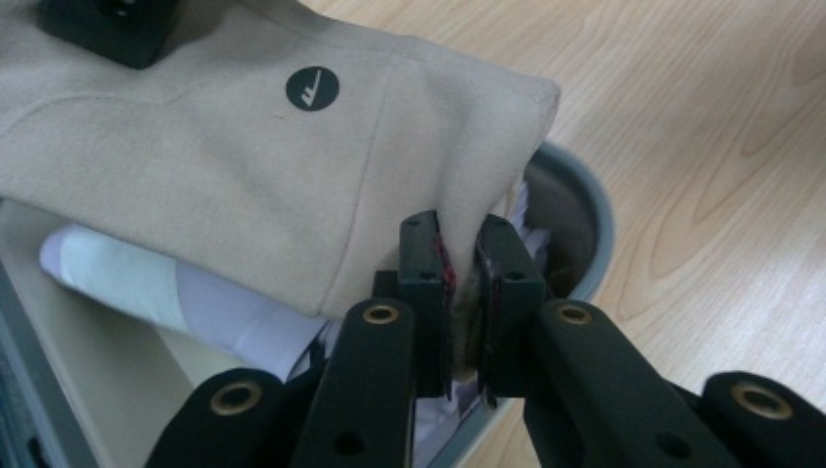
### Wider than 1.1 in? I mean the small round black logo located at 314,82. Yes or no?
No

